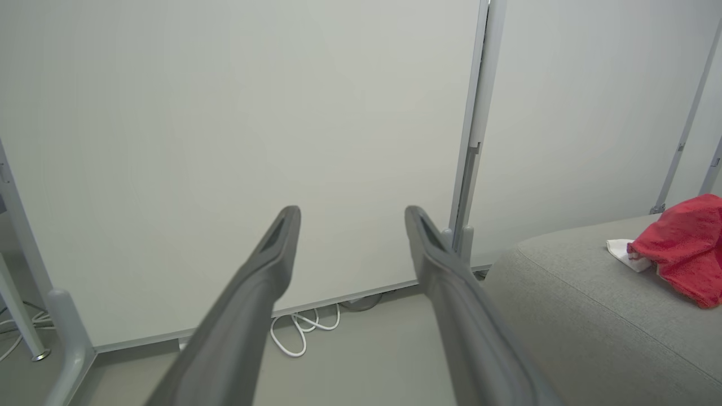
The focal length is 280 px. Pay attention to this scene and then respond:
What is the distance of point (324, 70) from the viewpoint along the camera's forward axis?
1.899ft

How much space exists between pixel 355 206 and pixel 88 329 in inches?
26.45

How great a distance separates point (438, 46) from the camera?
0.641m

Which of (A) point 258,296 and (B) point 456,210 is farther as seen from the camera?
(B) point 456,210

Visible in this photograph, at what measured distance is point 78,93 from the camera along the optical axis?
0.456 metres

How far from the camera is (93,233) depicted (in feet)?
1.747

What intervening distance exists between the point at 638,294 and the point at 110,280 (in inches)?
38.21

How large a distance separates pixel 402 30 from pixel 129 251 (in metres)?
0.757

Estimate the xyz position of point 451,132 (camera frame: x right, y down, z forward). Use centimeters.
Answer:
(23.9, -16.5, 73.3)

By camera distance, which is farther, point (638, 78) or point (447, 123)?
point (638, 78)

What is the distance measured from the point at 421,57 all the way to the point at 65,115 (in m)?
0.709

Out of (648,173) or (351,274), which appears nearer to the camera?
(351,274)

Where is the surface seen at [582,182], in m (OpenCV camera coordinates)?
(0.791, -0.044, 0.972)

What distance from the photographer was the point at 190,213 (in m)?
0.583

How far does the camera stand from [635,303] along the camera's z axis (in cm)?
37.9

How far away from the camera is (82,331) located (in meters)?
0.581

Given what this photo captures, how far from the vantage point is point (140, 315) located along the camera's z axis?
617 millimetres

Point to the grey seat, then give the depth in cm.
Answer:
(563, 299), 44.2 cm
